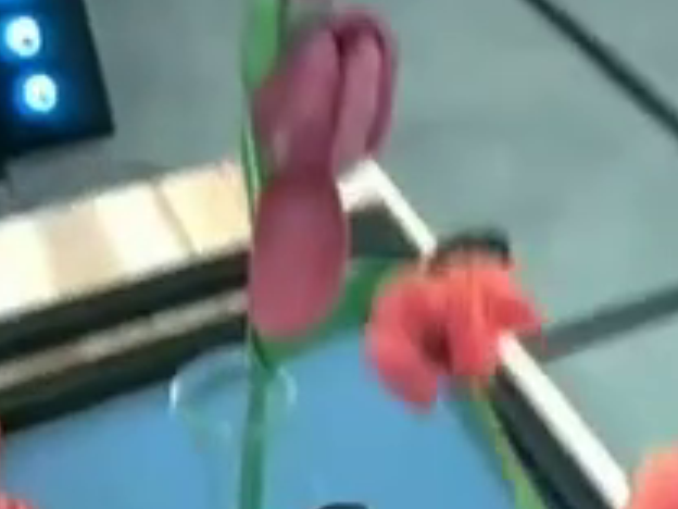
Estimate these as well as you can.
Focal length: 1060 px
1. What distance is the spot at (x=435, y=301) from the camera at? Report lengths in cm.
Roughly 15.4 cm
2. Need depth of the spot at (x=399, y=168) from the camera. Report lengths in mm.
Roughly 2194 mm
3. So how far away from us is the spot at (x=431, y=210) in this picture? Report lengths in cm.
Roughly 208.3 cm
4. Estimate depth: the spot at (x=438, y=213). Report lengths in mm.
Roughly 2073 mm
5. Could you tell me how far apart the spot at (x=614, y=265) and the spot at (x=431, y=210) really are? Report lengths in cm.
Roughly 37.6 cm
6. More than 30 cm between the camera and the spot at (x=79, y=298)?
Yes
